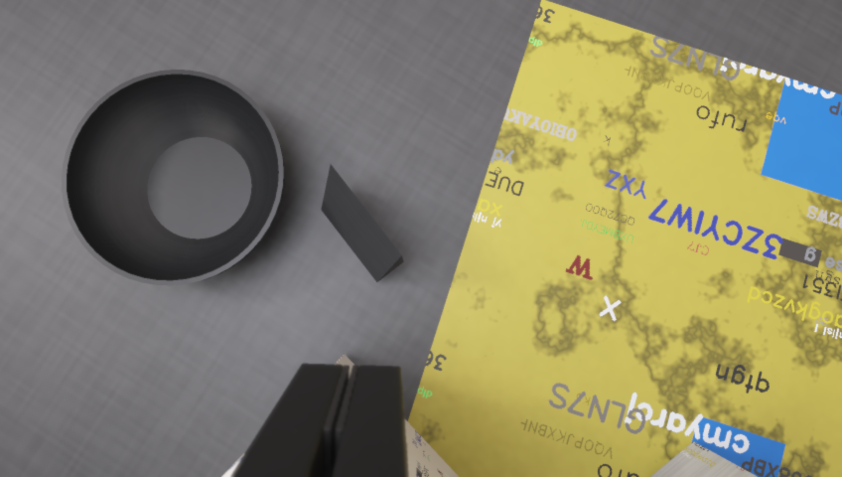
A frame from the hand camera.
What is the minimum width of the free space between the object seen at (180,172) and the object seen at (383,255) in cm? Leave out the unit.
2.1
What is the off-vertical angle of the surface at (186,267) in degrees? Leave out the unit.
39
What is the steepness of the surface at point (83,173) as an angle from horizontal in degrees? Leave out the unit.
66
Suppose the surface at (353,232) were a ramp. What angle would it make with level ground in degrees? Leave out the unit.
72
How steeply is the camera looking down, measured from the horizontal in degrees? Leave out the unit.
84
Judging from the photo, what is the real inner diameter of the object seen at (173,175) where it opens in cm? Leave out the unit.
10.7
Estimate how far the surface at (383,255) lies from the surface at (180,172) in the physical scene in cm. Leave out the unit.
13.4
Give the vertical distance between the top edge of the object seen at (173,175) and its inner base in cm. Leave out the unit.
3.1
